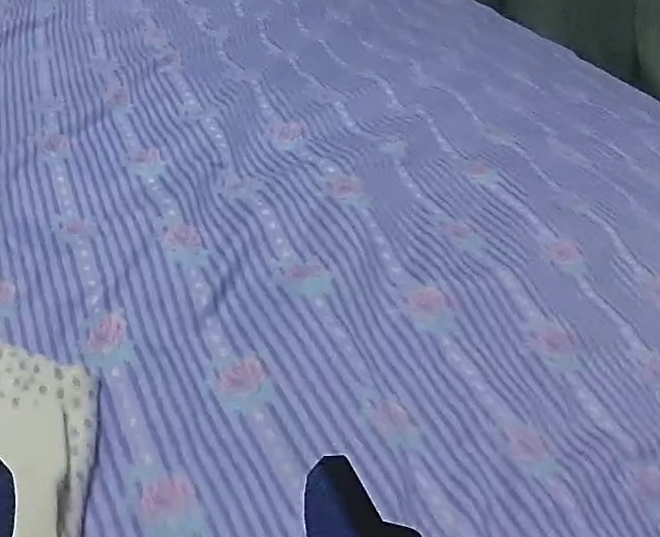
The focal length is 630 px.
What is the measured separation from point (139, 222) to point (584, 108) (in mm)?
408

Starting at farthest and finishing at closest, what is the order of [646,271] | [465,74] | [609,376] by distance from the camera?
[465,74]
[646,271]
[609,376]

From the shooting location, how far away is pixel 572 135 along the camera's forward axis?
479 millimetres

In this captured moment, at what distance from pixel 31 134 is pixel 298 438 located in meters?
0.28

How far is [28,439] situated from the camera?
21.6 cm

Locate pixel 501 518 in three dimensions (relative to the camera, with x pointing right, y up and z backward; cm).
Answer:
(7.3, -9.6, -23.3)

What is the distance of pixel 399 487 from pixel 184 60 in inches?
15.23

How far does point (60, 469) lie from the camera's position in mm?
208

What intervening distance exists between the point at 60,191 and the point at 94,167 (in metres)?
0.03

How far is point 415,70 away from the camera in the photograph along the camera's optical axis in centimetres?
53.1

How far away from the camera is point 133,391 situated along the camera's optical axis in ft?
0.82

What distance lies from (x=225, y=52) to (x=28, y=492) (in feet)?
1.35

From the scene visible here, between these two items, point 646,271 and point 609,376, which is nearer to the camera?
point 609,376

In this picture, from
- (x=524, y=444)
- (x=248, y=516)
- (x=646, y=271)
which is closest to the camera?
(x=248, y=516)

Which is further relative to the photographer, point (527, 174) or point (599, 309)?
point (527, 174)

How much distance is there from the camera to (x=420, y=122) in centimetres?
45.2

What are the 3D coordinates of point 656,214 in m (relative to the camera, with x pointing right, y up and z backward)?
(0.237, 0.039, -0.409)

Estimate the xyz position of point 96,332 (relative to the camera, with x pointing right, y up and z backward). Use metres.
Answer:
(-0.105, -0.029, -0.271)

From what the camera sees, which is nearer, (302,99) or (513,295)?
(513,295)

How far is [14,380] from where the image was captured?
0.24 m

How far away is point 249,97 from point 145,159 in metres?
0.11

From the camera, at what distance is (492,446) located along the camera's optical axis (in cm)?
25.7

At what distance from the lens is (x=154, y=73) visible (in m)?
0.47
